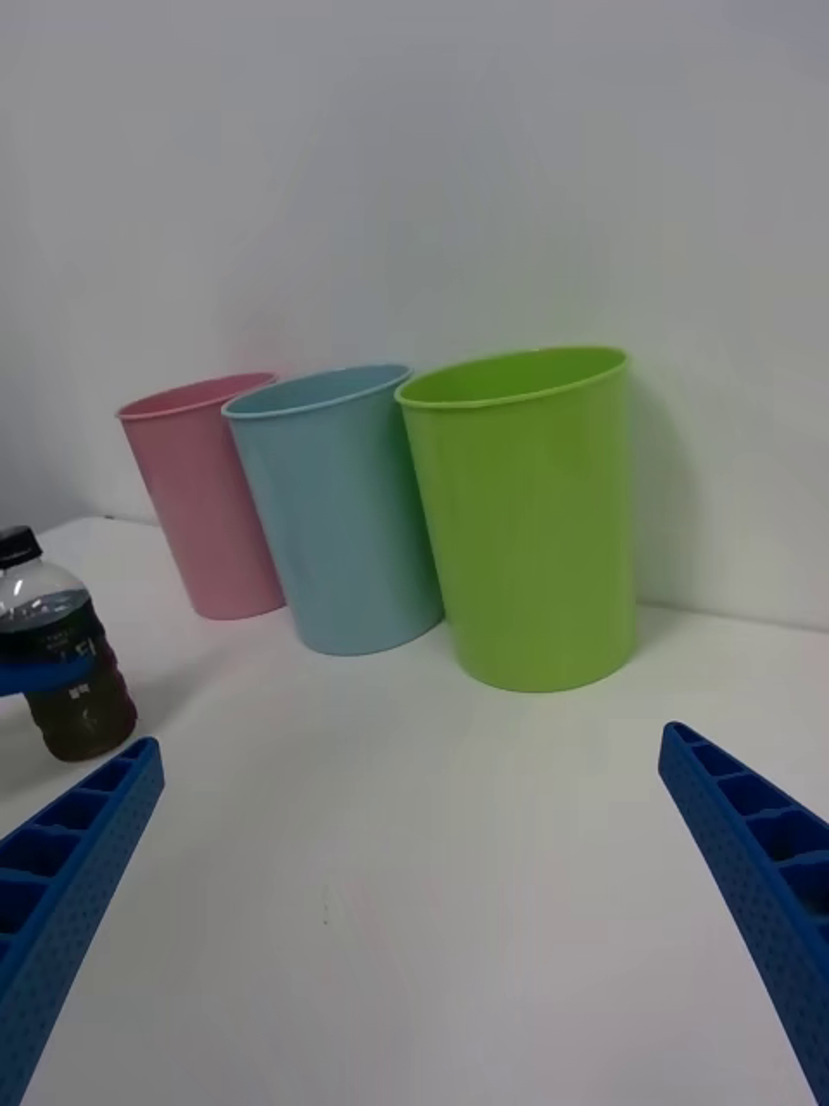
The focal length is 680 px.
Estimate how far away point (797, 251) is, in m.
0.414
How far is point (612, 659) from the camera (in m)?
0.505
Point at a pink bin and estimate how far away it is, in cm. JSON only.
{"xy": [204, 495], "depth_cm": 64.1}
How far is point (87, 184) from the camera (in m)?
0.776
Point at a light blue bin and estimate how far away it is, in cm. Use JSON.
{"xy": [346, 505], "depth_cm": 53.1}
